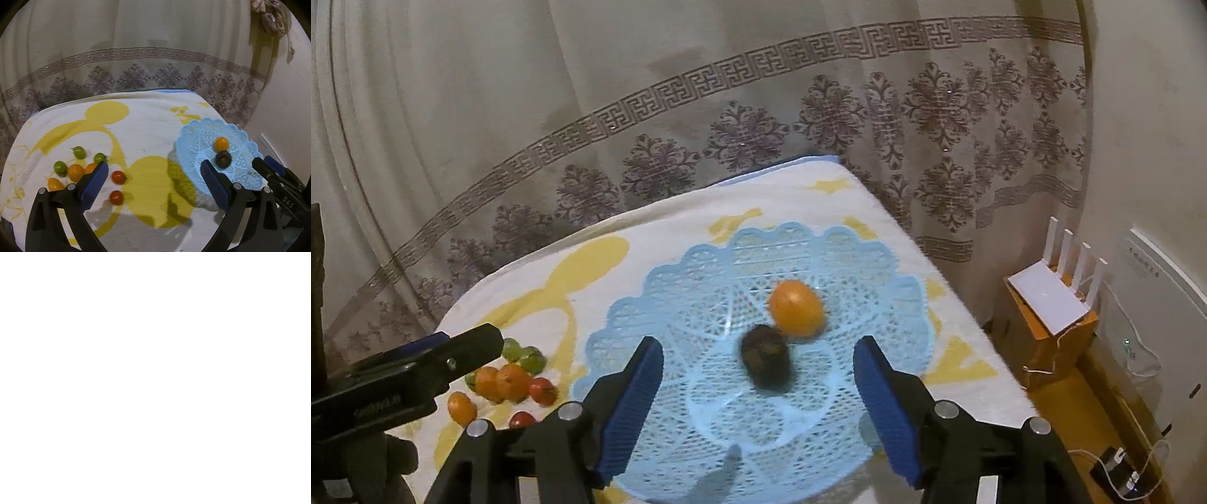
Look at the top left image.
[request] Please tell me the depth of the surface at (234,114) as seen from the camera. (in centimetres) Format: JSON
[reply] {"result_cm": 85.8}
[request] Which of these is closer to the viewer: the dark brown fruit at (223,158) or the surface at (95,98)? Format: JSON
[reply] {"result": "dark brown fruit at (223,158)"}
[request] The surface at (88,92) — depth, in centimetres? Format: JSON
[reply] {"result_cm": 45.4}
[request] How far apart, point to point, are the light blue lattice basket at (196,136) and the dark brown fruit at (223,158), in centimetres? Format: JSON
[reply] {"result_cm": 8.7}
